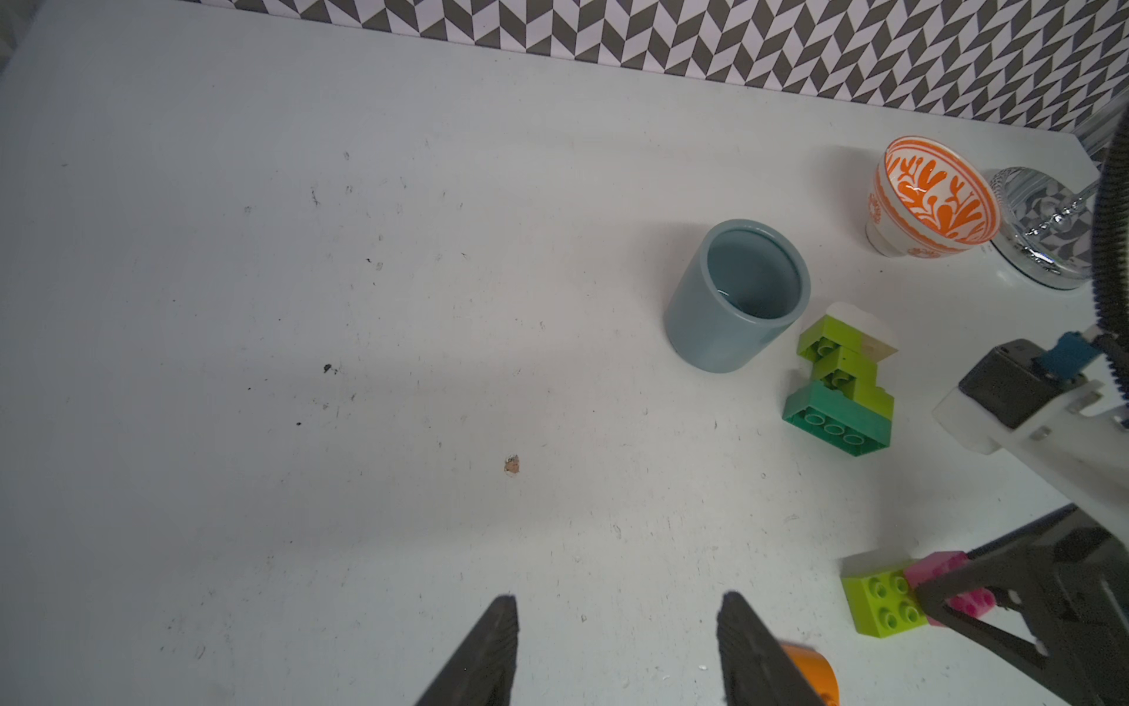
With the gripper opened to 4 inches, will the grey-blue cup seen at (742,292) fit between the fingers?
yes
